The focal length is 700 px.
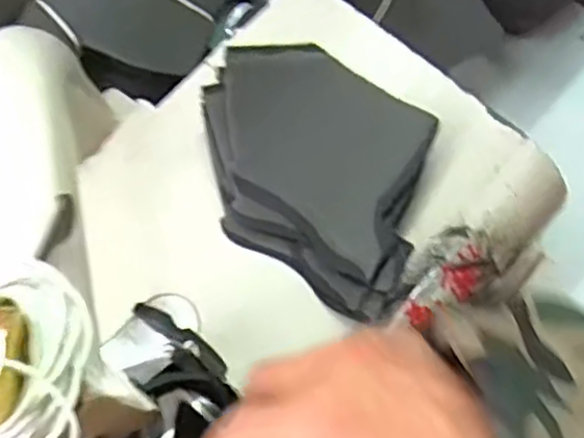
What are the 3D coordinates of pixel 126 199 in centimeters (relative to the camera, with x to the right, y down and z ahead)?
(-9.7, -1.2, 41.1)

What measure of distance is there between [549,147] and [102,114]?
14.31 inches

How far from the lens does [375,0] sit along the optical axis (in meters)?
0.47

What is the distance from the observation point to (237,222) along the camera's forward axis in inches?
15.34

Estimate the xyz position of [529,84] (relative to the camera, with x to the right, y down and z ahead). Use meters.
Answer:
(0.202, -0.114, 0.600)

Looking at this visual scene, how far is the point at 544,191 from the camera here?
410 millimetres

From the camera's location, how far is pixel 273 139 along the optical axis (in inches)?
15.43

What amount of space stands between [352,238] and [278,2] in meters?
0.17

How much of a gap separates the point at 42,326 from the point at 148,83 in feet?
1.05

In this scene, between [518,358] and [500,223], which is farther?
[500,223]

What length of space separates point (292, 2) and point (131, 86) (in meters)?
0.13

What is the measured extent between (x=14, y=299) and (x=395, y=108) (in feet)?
0.83

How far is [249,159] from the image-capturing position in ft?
1.28

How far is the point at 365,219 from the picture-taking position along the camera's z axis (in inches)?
14.52

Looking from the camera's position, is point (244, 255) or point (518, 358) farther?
point (244, 255)

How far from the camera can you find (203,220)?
40.4 cm

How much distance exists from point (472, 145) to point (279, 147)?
0.368 ft

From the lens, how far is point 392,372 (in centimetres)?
25.2

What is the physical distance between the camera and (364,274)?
0.35 meters

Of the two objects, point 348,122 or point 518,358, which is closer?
point 518,358

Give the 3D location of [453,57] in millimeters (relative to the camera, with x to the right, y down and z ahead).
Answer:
(116, -116, 506)
